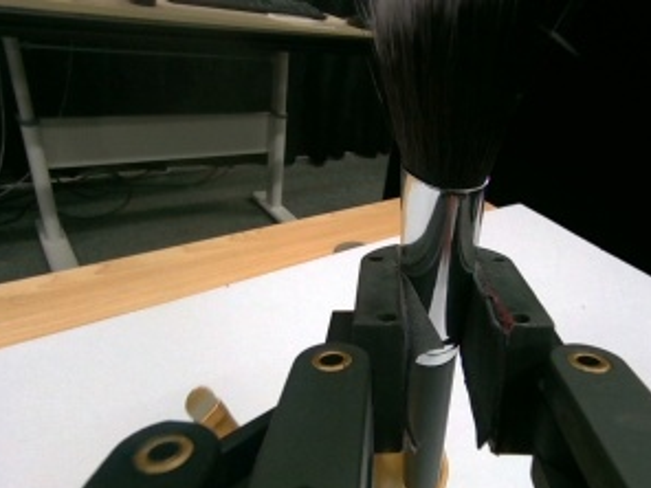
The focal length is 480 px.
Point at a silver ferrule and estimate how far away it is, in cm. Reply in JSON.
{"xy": [440, 212], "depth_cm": 8.4}
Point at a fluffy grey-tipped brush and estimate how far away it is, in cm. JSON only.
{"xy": [447, 40], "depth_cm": 6.4}
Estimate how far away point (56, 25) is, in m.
0.794
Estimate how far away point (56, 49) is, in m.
1.264
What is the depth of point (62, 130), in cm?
135.5
